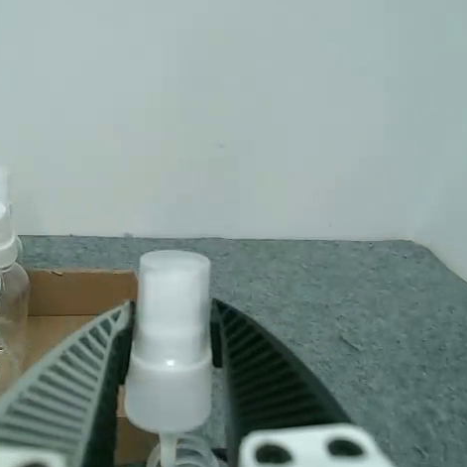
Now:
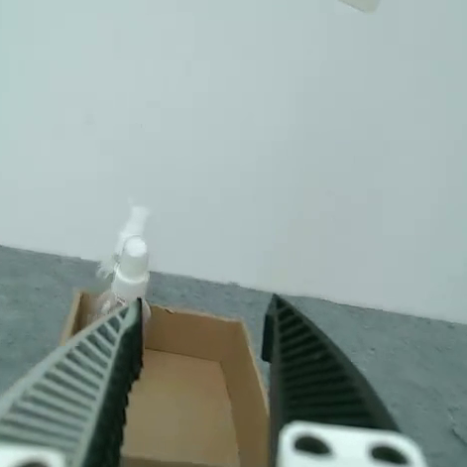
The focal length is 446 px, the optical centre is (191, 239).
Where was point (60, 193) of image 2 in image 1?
out of view
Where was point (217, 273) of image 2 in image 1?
[110, 227]
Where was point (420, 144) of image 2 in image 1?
[288, 73]
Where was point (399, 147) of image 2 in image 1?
[268, 78]
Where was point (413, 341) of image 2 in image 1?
[302, 263]
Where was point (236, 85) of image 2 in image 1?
[95, 23]
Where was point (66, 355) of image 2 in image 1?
on the gripper
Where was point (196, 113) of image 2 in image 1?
[56, 57]
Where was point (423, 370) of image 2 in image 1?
[312, 287]
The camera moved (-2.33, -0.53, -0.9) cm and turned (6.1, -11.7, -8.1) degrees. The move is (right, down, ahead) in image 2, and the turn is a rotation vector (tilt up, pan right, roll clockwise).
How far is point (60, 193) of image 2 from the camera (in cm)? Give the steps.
Same point in image 1: out of view, so can't triangulate
Estimated depth ≈ 54.9 cm
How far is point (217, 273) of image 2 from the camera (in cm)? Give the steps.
Same point in image 1: (110, 227)
Lens distortion: small
Without the rotation = (110, 227) rotated by (-6.1, 11.7, 8.1) degrees = (201, 270)
Parallax in x = 201 − 217 = -16 px
Pixels from centre = 201 − 191 = 10 px
Depth = (focal length × move right − pixels from centre × move ahead) / parallax = (446 × (-2.33) − 10 × (-0.9)) / (-16) = (-1039.18 − (-9)) / (-16) = -1030.18 / (-16) = 64.4 cm
